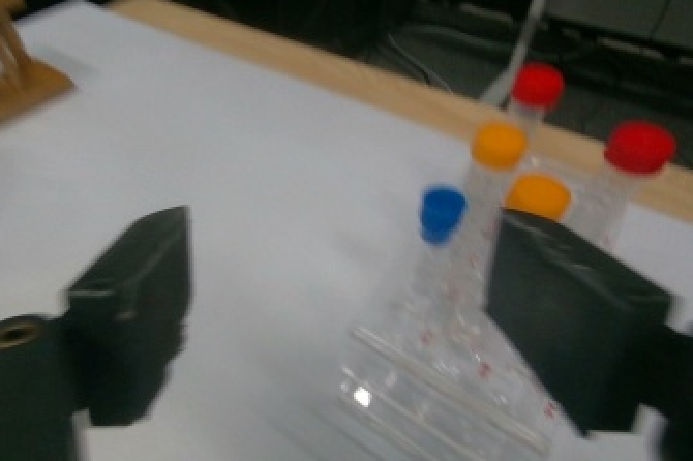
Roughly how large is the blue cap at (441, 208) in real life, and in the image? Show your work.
Real size ≈ 2.3 cm
Edges: (430, 243), (449, 186)
Size in pixels = sqrt((449 - 430)^2 + (243 - 186)^2) = 60 px
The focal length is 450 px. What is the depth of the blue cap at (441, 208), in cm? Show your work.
Distance = focal length * real size / size in pixels = 450 * 2.3 / 60 = 17.2 cm
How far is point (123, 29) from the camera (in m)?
0.535
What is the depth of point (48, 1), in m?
1.125
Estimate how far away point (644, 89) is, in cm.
156.4
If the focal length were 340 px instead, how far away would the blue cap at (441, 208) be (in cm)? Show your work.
Distance = focal length * real size / size in pixels = 340 * 2.3 / 60 = 13.0 cm
